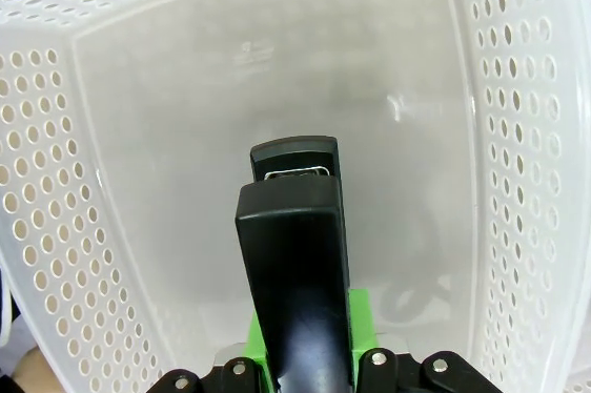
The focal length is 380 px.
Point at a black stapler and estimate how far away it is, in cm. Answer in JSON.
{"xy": [294, 314], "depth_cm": 10.6}
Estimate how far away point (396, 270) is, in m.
0.182
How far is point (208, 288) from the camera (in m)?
0.199
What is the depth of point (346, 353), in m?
0.114
